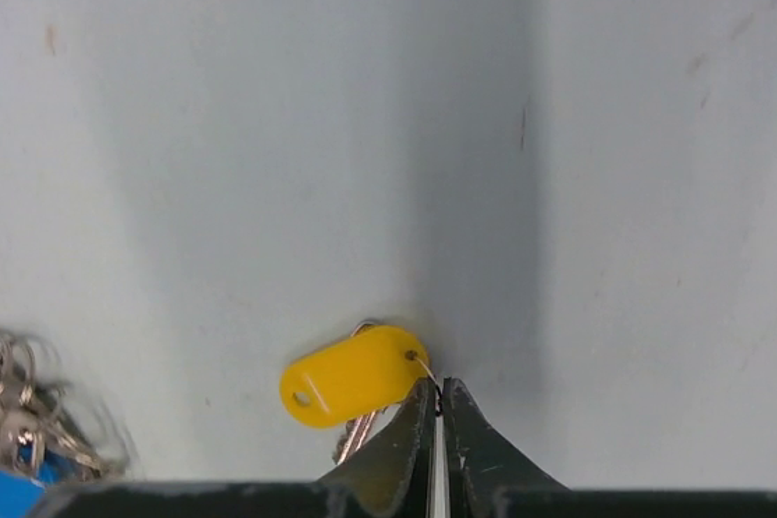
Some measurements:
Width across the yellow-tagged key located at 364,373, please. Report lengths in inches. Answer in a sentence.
A grasp on the yellow-tagged key located at 364,373 requires a jaw opening of about 0.9 inches.

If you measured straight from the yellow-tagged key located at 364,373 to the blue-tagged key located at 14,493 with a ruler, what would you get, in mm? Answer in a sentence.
The segment joining the yellow-tagged key located at 364,373 and the blue-tagged key located at 14,493 has a length of 144 millimeters.

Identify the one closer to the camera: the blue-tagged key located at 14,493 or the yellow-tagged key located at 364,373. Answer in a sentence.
Comparing how far the blue-tagged key located at 14,493 and the yellow-tagged key located at 364,373 are from the camera, the nearer is the yellow-tagged key.

